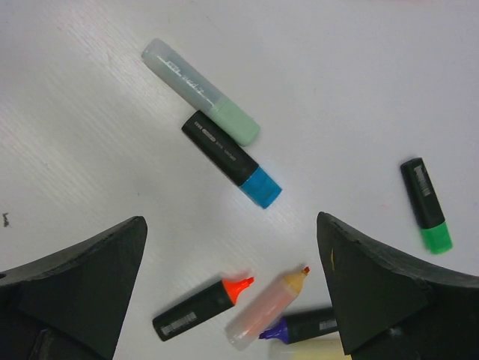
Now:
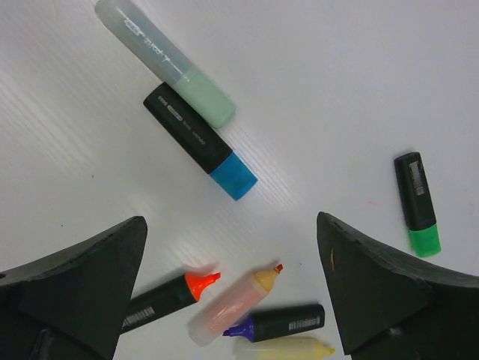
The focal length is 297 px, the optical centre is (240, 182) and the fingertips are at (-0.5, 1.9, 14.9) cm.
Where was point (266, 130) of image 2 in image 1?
[286, 145]
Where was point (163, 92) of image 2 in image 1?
[198, 118]
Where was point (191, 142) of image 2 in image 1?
[224, 159]
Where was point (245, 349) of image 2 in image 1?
[280, 351]
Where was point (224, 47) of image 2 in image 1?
[247, 78]
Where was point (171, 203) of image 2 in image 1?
[207, 215]
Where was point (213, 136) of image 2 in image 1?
[241, 153]
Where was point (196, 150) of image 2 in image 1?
[228, 166]
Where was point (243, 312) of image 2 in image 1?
[276, 314]
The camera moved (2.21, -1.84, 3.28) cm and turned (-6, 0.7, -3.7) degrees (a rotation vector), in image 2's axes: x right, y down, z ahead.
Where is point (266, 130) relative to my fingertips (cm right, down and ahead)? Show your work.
In image 1: (286, 145)
Lens distortion: small
Corrected for the turn = (286, 145) rotated by (6, -0.7, 3.7) degrees = (286, 116)
Parallax in x = 286 - 266 = 20 px
Pixels from centre = 286 - 240 = 46 px
Depth = (focal length * move right - pixels from centre * move ahead) / parallax = (297 * 2.21 - 46 * 3.28) / 20 = (656.37 - 150.88) / 20 = 505.49 / 20 = 25.3 cm
Right of the camera = (x - centre x) * depth / focal length = (266 - 240) * 25.3 / 297 = 2.2 cm
Down from the camera = (y - centre y) * depth / focal length = (130 - 182) * 25.3 / 297 = -4.4 cm
Offset = (right, down, depth) - fingertips = (2.2, -4.4, 25.3) - (-0.5, 1.9, 14.9) = (2.7, -6.3, 10.4) cm
Would the fingertips close on that exact spot? no
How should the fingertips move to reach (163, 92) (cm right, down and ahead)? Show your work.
In image 1: (198, 118)
Lens distortion: small
Corrected for the turn = (198, 118) rotated by (6, -0.7, 3.7) degrees = (198, 82)
Parallax in x = 198 - 163 = 35 px
Pixels from centre = 198 - 240 = -42 px
Depth = (focal length * move right - pixels from centre * move ahead) / parallax = (297 * 2.21 - (-42) * 3.28) / 35 = (656.37 - (-137.76)) / 35 = 794.13 / 35 = 22.7 cm
Right of the camera = (x - centre x) * depth / focal length = (163 - 240) * 22.7 / 297 = -5.9 cm
Down from the camera = (y - centre y) * depth / focal length = (92 - 182) * 22.7 / 297 = -6.9 cm
Offset = (right, down, depth) - fingertips = (-5.9, -6.9, 22.7) - (-0.5, 1.9, 14.9) = (-5.4, -8.8, 7.8) cm
Would the fingertips close on that exact spot? no
